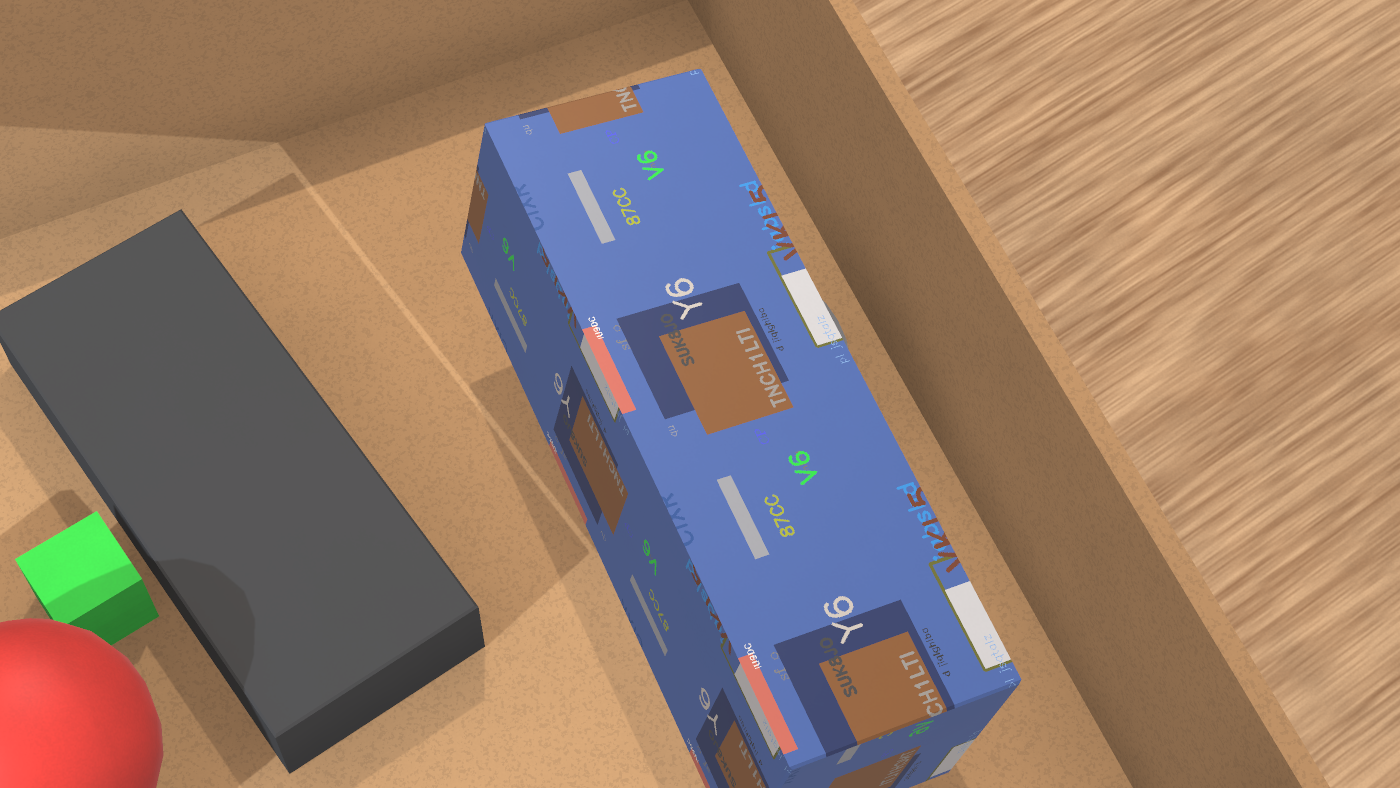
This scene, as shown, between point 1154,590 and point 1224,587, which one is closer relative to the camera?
point 1154,590

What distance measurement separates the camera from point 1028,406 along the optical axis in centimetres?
68.3

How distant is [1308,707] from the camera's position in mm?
736

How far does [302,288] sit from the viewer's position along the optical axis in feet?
2.628

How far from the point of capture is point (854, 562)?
64.0 centimetres

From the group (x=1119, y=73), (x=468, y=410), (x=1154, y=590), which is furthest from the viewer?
(x=1119, y=73)

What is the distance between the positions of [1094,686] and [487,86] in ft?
1.010

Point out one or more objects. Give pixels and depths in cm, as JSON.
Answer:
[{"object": "block", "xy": [88, 581], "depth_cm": 71.6}]

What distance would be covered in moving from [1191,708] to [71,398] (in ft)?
1.175

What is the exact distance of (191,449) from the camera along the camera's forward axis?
2.408 ft

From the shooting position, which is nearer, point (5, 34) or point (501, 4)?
point (5, 34)

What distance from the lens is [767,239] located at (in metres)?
0.687

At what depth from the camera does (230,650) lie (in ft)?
2.301

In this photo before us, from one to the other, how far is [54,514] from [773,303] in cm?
25.3

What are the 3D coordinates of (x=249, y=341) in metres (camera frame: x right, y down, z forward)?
(-0.145, -0.017, 0.753)

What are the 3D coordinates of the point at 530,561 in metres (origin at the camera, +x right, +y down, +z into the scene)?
(-0.054, 0.054, 0.753)

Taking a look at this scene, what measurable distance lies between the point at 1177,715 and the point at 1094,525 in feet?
0.191

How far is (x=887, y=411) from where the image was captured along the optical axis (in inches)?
30.76
